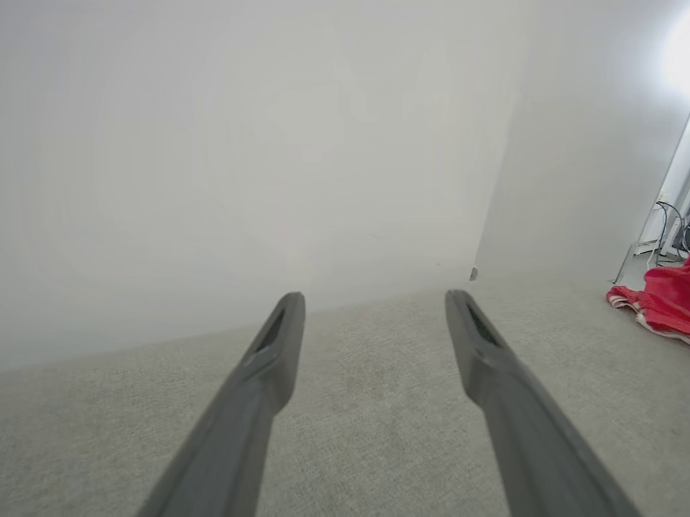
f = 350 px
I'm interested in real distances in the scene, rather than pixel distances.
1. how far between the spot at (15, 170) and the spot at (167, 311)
approx. 20.2 cm
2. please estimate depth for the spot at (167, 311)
approx. 44.4 cm
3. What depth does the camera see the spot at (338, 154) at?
approx. 47.0 cm
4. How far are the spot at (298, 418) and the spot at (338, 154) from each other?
approx. 34.0 cm
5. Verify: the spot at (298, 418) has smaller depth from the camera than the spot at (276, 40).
yes
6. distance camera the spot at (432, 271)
approx. 66.7 cm
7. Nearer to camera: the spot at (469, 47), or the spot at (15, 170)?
the spot at (15, 170)
